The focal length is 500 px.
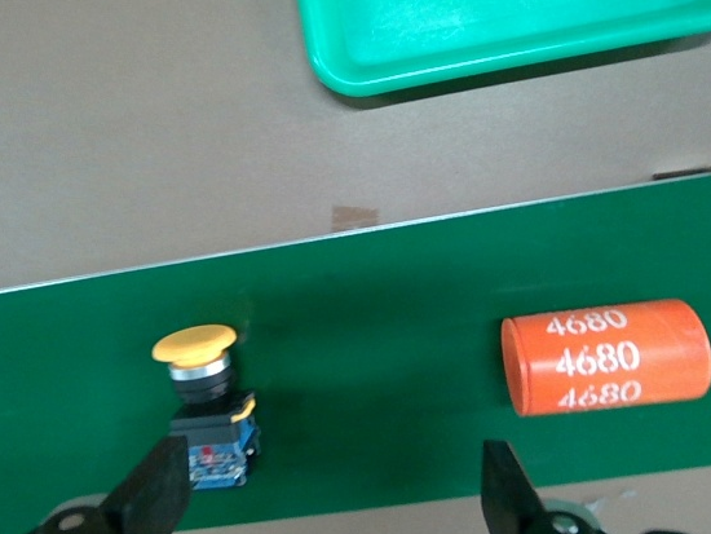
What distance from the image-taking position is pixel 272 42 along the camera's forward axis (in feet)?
1.009

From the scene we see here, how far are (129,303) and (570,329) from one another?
21.9 cm

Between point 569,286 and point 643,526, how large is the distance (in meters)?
0.210

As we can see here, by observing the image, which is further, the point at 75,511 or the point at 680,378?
the point at 680,378

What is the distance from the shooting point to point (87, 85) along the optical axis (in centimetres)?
32.2

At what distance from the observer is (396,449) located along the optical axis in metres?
0.261

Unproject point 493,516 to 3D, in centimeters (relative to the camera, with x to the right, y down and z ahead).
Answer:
(3.7, 6.7, 13.2)

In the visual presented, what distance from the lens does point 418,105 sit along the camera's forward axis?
12.03 inches

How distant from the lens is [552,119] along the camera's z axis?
0.299 meters

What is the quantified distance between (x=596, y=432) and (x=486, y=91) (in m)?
0.203

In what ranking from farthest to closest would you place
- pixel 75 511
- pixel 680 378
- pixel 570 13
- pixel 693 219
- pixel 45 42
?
pixel 45 42 → pixel 570 13 → pixel 693 219 → pixel 680 378 → pixel 75 511

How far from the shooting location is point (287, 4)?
303 mm

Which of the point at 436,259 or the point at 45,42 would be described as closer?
the point at 436,259

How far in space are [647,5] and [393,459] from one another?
0.297 metres

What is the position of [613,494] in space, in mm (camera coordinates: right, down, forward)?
(175, 155, 330)

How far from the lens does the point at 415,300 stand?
251 millimetres

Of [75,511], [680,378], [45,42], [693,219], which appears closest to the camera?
[75,511]

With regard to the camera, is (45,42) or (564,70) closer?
(564,70)

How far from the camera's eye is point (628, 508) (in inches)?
12.99

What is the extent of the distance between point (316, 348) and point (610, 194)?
164 mm

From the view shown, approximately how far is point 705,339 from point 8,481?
14.43 inches

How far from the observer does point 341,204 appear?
0.318 meters

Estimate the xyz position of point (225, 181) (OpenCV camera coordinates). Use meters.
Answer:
(-0.083, -0.054, 0.322)
